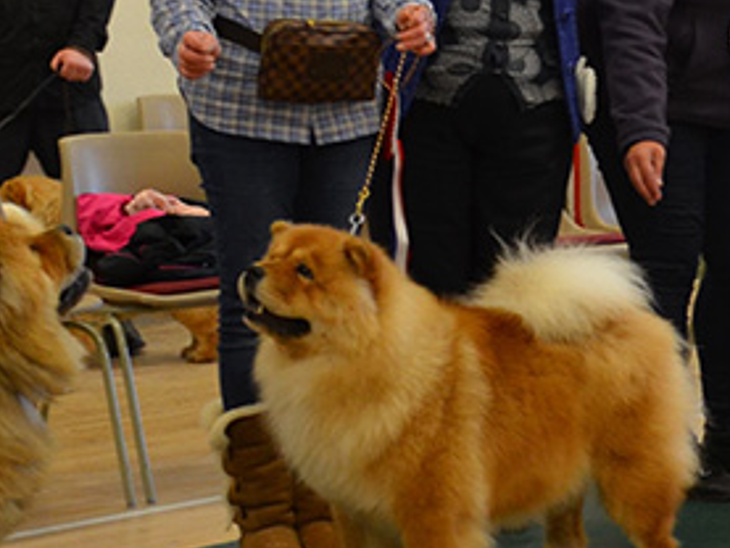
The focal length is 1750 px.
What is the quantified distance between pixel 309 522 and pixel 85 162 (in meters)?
1.37

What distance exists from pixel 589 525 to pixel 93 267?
130 centimetres

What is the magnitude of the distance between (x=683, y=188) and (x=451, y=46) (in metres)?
0.69

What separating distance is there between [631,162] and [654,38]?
0.27 metres

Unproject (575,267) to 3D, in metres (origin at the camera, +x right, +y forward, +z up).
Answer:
(0.38, 3.14, 0.01)

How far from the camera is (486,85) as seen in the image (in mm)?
3444

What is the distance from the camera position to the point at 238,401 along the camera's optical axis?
133 inches

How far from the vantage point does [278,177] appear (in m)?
3.25

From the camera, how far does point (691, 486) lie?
11.9ft

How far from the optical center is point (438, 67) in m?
3.46

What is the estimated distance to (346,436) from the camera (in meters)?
2.86

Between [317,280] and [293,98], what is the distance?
0.46 metres

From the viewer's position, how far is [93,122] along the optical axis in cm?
543

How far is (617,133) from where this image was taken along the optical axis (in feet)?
12.3

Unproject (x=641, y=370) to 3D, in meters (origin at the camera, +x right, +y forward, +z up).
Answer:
(0.49, 3.16, -0.17)

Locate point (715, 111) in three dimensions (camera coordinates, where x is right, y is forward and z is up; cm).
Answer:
(76, 382, 35)

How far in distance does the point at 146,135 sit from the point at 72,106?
3.00ft

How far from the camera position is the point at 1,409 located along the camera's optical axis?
2720 mm
